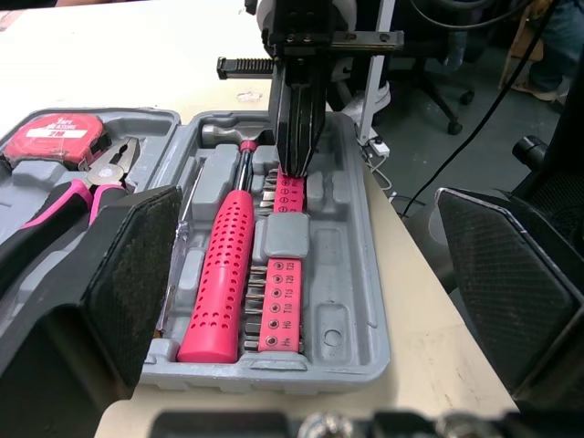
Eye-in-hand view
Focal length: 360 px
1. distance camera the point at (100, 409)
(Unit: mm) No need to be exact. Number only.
63
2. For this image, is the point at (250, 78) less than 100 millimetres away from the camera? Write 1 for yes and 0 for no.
0
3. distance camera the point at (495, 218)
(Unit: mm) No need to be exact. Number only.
74
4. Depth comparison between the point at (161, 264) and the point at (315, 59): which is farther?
point at (315, 59)
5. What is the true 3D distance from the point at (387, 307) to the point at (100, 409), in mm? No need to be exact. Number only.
147
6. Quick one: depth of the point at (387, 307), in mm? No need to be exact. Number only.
184
